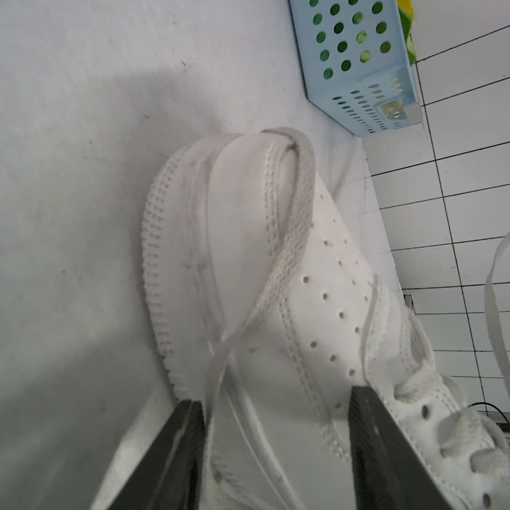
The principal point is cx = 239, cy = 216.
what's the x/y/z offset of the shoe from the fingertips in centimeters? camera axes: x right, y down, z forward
[0.1, -3.5, -0.7]
